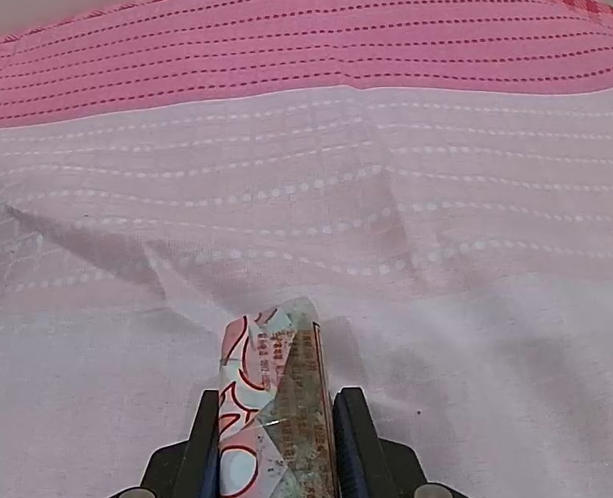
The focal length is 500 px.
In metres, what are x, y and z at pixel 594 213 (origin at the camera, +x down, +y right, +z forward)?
(-0.016, 0.117, 0.178)

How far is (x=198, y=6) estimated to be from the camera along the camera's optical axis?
1.007 ft

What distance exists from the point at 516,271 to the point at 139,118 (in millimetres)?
182

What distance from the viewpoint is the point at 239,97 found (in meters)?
0.236

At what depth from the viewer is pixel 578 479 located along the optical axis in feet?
0.360

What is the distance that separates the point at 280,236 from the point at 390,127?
8.0 centimetres

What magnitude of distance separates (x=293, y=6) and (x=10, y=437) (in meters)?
0.291

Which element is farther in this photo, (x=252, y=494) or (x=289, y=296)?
(x=289, y=296)

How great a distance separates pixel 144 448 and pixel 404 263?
0.323 feet

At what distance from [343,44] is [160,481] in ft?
0.839

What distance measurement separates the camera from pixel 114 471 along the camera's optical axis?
115 millimetres

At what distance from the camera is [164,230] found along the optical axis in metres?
0.174

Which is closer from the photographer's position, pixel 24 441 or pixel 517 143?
pixel 24 441

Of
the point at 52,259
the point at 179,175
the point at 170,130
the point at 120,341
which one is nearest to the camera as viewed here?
the point at 120,341

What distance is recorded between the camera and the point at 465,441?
0.120 meters

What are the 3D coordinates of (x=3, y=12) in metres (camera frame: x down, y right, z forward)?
(-0.195, -0.237, 0.312)

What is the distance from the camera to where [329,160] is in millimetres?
199

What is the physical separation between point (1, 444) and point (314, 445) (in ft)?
0.311

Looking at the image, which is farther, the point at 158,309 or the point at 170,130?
the point at 170,130

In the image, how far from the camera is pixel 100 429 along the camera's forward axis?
0.403 ft

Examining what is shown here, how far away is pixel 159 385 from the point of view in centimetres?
13.2

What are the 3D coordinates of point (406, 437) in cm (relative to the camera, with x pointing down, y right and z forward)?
(4.9, 2.6, 12.1)

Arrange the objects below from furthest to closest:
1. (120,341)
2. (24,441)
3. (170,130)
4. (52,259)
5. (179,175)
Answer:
(170,130)
(179,175)
(52,259)
(120,341)
(24,441)
